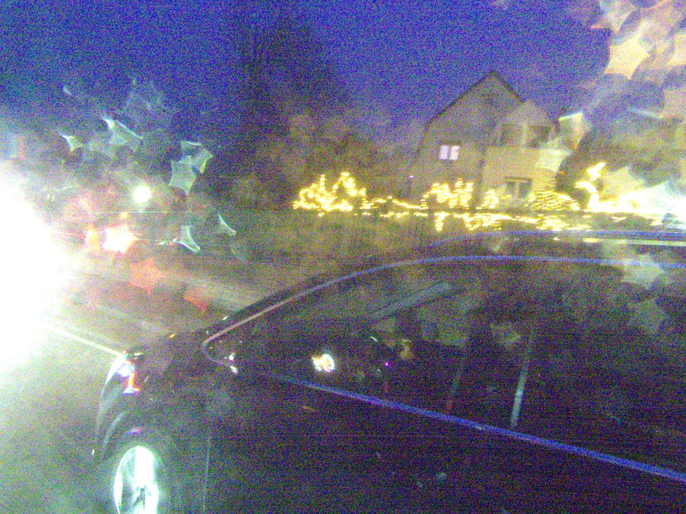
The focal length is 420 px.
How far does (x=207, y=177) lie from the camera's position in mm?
38797

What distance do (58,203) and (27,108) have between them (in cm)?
7995

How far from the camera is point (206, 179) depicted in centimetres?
3885

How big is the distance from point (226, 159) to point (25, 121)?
28502 mm

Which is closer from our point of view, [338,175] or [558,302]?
[558,302]

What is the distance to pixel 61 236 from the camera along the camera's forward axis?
17.5m

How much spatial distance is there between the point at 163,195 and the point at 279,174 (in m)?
25.3

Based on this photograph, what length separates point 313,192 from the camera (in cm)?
1886

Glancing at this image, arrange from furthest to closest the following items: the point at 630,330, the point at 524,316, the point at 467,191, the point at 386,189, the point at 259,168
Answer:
the point at 259,168, the point at 386,189, the point at 467,191, the point at 524,316, the point at 630,330

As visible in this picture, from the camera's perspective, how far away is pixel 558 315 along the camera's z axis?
4.16 feet

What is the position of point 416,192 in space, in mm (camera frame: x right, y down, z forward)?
(4384, -3709, 25248)

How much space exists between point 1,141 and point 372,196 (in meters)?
24.4

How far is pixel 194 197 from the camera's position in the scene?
24.9 meters

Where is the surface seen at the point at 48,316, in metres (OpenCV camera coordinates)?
(-5.37, 1.04, 7.73)

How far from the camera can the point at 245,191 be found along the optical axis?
35.2 m

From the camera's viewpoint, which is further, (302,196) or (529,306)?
(302,196)

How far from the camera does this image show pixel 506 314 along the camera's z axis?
1565 mm

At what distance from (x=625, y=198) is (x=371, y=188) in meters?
10.5

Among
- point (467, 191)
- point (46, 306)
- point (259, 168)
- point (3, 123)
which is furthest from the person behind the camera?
point (259, 168)

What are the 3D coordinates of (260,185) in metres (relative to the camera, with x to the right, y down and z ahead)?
(-6.81, -5.65, 34.86)

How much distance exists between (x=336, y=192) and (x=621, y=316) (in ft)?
57.1

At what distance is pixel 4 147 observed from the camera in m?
26.9

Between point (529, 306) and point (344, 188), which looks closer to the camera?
point (529, 306)
